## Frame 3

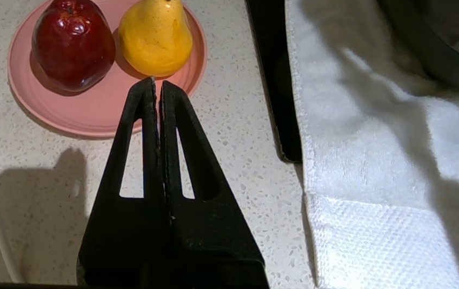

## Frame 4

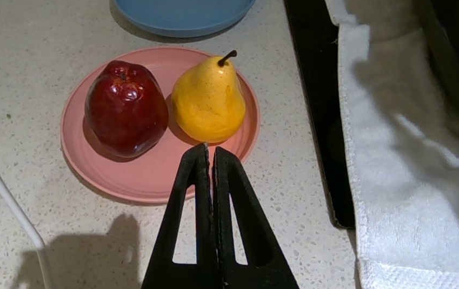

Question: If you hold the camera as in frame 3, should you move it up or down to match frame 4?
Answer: up

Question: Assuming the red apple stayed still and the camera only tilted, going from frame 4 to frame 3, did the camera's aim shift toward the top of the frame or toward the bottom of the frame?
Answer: toward the bottom of the frame

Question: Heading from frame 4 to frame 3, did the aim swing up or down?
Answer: down

